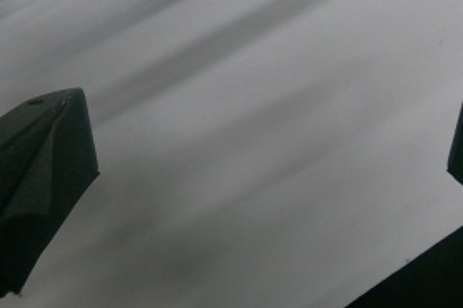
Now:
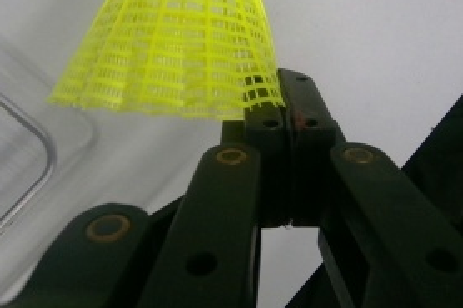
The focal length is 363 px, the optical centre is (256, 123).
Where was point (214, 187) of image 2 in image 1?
on the gripper
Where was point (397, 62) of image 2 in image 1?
out of view
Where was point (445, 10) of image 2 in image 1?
out of view
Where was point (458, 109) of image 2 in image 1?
out of view
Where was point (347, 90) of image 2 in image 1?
out of view
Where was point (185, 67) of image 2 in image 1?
out of view
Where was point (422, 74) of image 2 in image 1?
out of view
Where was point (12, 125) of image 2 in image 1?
out of view
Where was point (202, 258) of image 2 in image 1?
on the gripper
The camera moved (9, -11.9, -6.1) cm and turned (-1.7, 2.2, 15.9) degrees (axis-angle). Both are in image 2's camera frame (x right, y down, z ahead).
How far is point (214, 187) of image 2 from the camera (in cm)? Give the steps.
Same point in image 1: it moves with the camera, so can't triangulate
Estimated depth ≈ 7.0 cm
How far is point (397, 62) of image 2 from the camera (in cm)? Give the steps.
Same point in image 1: out of view, so can't triangulate
Estimated depth ≈ 21.8 cm
